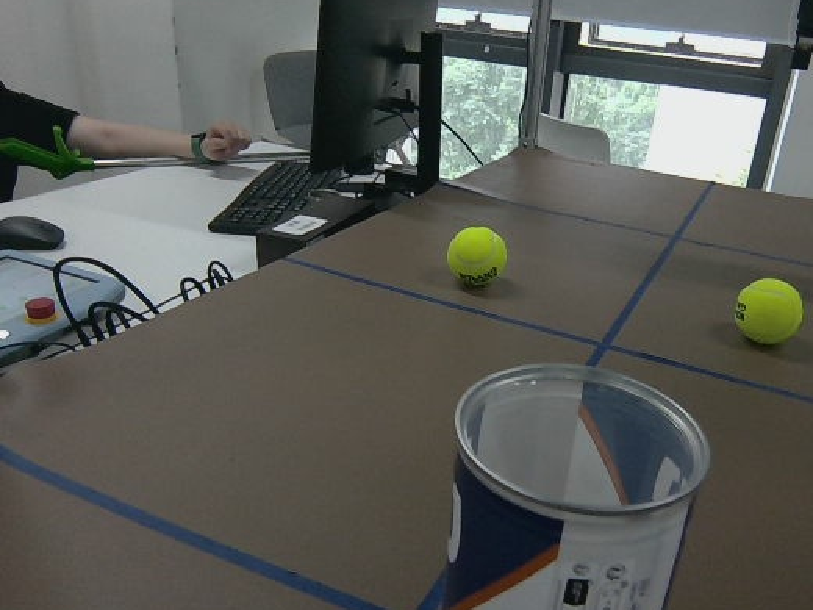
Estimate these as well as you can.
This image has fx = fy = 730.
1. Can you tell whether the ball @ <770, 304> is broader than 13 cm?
no
